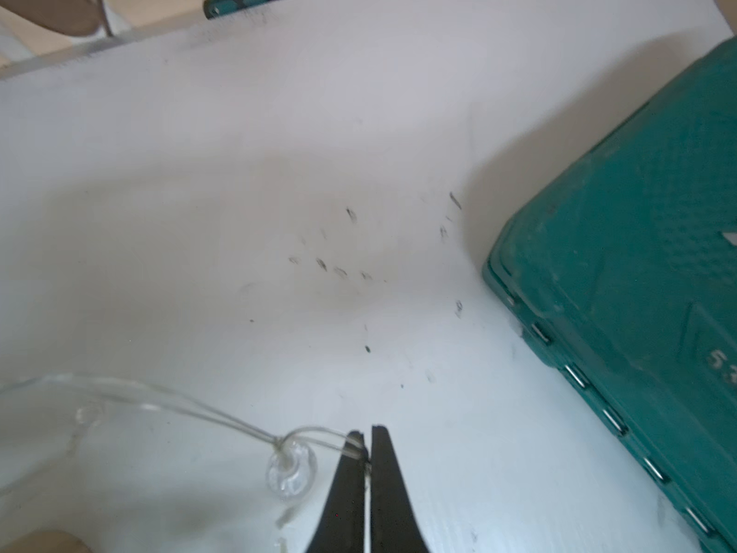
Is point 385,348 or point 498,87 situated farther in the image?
point 498,87

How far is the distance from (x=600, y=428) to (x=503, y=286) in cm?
9.6

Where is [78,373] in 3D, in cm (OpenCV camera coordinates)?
(-19.2, 6.0, 20.1)

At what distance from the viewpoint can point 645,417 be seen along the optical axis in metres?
0.14

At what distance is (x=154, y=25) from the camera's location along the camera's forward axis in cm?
26.3

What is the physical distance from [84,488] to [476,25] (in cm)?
40.6

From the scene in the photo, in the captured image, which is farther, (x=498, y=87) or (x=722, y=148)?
(x=498, y=87)

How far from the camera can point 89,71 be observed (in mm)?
254

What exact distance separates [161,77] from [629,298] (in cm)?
35.0

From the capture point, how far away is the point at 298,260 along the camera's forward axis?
0.21 meters

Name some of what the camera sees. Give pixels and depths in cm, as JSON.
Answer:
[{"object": "big green case", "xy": [655, 239], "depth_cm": 15.1}]

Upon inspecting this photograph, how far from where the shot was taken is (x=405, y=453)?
18.5 centimetres

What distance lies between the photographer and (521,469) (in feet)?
0.59

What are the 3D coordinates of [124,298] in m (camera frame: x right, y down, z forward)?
(-0.169, 0.014, 0.211)

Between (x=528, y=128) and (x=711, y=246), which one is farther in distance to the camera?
(x=528, y=128)

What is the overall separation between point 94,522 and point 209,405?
88 mm

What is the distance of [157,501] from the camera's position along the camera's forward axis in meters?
0.18

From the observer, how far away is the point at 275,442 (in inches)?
7.44
